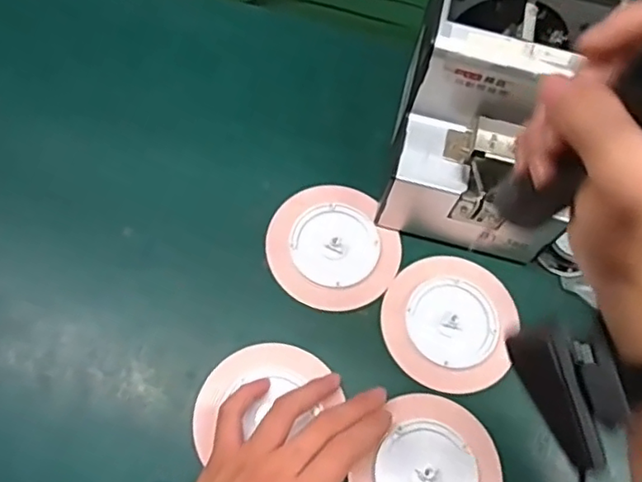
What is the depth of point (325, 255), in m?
0.462
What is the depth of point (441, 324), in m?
0.439
